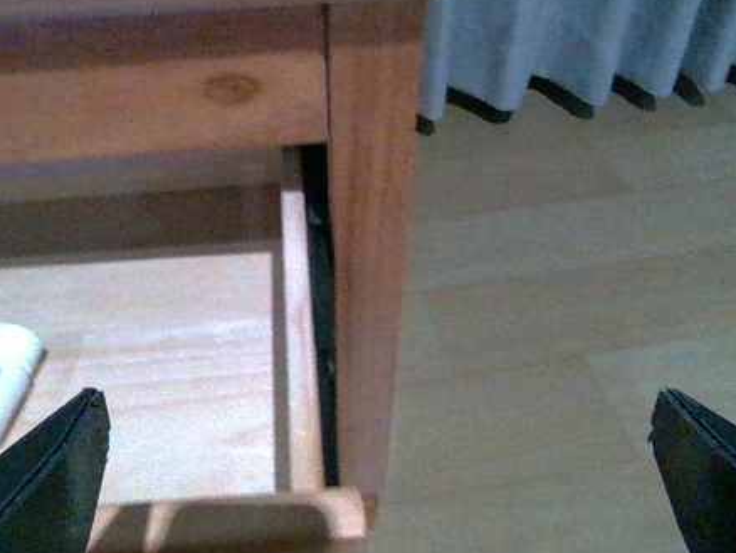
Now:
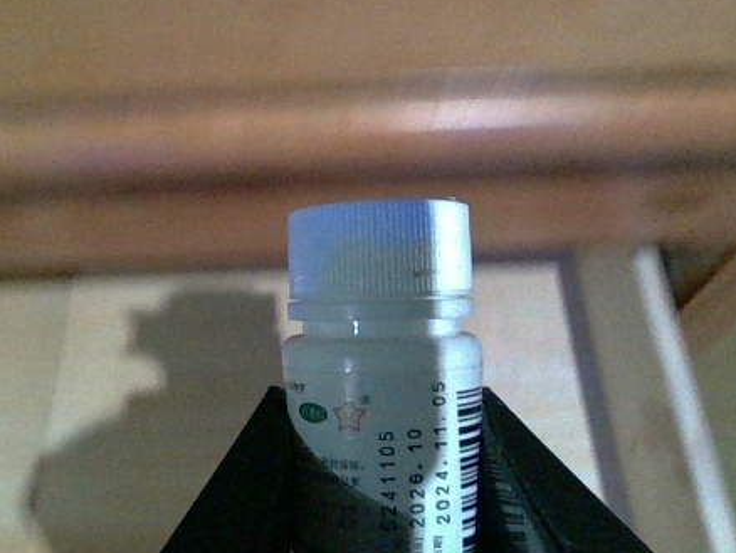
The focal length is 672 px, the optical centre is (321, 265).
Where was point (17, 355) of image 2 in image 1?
out of view
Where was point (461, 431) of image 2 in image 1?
moved
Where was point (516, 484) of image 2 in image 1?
on the gripper
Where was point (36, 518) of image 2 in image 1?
out of view
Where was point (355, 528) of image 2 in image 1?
moved
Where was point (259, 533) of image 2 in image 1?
on the gripper
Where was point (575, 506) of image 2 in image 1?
on the gripper
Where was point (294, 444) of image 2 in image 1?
on the gripper
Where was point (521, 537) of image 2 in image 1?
on the gripper
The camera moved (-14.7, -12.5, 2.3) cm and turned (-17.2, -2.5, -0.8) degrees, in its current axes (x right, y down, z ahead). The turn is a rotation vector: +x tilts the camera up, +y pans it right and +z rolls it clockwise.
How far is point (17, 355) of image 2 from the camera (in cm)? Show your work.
Match in image 1: out of view, so can't triangulate
Estimated depth ≈ 35.2 cm
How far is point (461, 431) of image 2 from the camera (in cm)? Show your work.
Match in image 1: it moved, so can't triangulate
Estimated depth ≈ 8.2 cm
